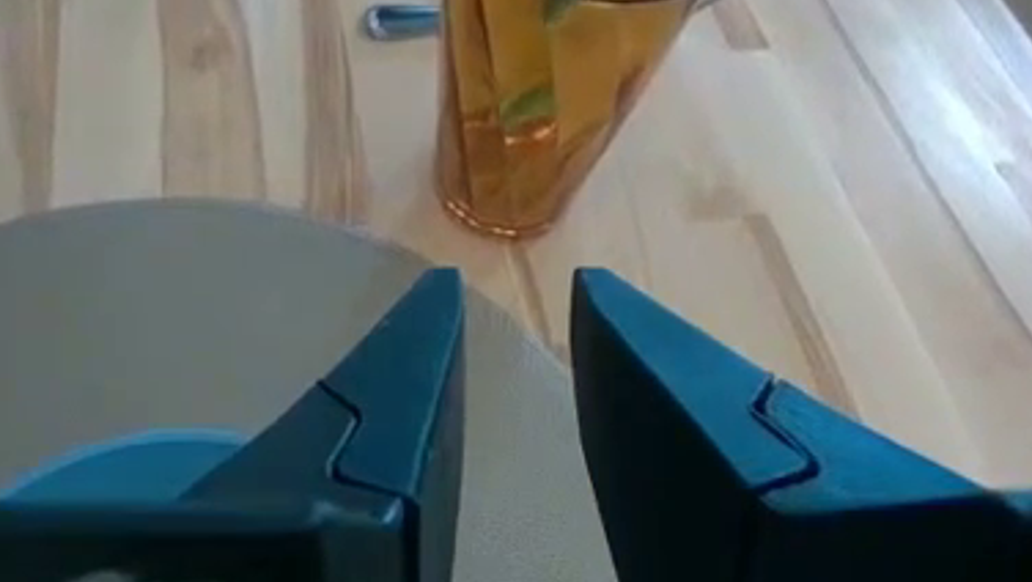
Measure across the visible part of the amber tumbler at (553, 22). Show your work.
True size ≈ 7.6 cm
Edges: (442, 19), (681, 26)
Apparent size = √((681 − 442)² + (26 − 19)²) = 239 px
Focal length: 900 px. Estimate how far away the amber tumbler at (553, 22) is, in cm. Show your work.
Distance from the camera = focal length × true size / apparent size = 900 × 7.6 / 239 = 28.6 cm
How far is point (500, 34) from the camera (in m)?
0.275
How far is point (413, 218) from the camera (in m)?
0.382
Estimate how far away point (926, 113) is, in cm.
45.6
